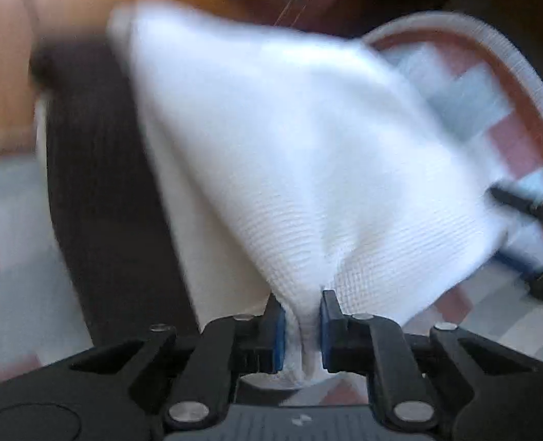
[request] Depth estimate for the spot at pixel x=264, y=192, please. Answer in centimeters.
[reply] About 14.6 centimeters.
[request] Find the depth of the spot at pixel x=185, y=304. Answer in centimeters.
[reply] Somewhere near 18.3 centimeters.
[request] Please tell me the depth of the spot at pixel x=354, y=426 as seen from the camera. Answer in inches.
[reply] About 2.3 inches from the camera.
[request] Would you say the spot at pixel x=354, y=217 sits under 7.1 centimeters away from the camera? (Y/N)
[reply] N.
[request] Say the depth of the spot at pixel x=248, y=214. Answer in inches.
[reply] Roughly 5.6 inches.
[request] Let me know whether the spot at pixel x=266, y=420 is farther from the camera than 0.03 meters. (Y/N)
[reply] Y.
